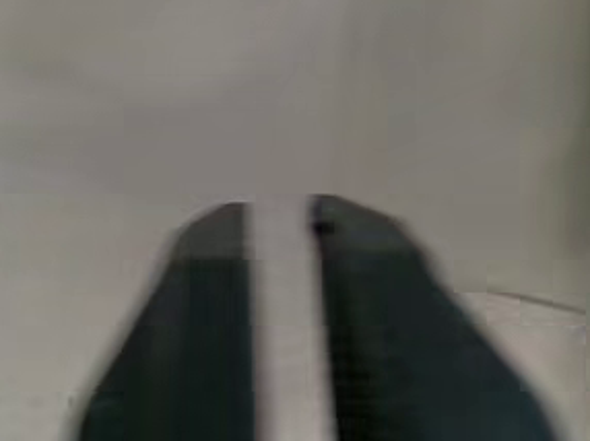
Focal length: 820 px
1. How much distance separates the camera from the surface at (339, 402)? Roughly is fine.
7 cm.
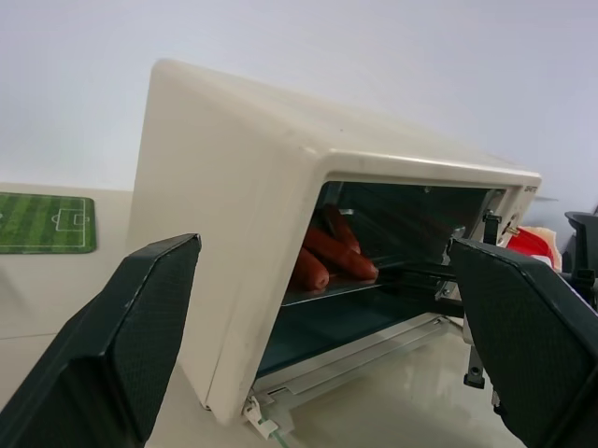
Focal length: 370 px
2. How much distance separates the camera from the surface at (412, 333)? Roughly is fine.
37 cm.
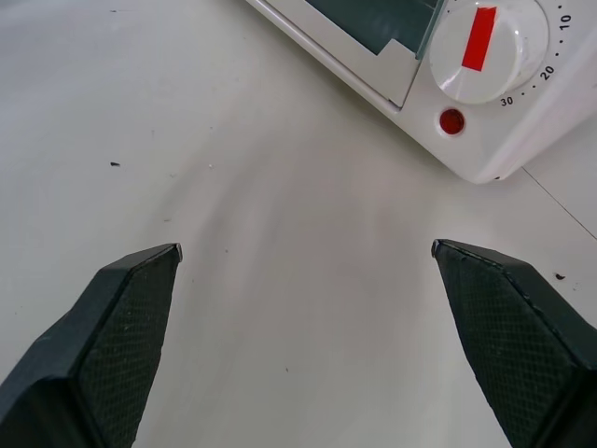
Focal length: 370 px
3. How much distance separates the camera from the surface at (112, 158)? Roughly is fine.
18 cm.
